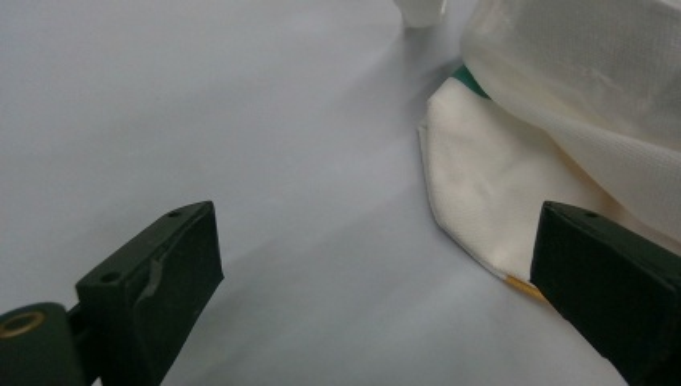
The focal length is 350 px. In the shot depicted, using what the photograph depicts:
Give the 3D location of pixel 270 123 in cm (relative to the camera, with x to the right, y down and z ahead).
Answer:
(-2.8, -2.8, 13.8)

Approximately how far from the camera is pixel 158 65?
140 millimetres

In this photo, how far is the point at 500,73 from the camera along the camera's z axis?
129 millimetres

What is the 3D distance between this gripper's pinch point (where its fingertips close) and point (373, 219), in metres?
0.02

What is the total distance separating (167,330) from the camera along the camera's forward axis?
0.07m

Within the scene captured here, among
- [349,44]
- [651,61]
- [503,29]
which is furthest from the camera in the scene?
[349,44]

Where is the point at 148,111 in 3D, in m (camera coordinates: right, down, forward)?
(-0.073, -0.031, 0.132)

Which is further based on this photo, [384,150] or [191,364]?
[384,150]

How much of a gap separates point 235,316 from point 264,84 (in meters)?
0.09

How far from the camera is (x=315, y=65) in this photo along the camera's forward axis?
152 millimetres

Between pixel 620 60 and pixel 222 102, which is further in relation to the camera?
pixel 222 102

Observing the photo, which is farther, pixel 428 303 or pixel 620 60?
pixel 428 303

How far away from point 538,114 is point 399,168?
52 mm

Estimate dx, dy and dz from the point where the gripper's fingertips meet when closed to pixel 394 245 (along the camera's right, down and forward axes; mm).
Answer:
(10, 11, 13)

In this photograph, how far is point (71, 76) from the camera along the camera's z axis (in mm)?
133

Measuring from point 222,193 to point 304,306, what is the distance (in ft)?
0.16

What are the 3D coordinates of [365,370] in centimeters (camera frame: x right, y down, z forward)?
(0.8, 5.6, 11.0)

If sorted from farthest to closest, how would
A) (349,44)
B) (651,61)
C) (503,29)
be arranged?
(349,44)
(503,29)
(651,61)

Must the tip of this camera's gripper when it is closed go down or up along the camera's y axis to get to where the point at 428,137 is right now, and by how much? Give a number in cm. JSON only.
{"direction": "up", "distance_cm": 2.9}

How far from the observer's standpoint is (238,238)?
0.12 meters

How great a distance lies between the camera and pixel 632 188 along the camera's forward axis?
4.25 inches

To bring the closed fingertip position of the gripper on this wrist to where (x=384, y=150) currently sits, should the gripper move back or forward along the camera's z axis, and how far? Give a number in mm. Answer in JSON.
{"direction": "forward", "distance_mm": 27}

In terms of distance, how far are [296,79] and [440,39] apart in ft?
0.25

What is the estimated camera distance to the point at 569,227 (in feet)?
0.26

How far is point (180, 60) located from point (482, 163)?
0.13m

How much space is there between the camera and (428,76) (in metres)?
0.16

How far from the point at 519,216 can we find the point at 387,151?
0.06 meters
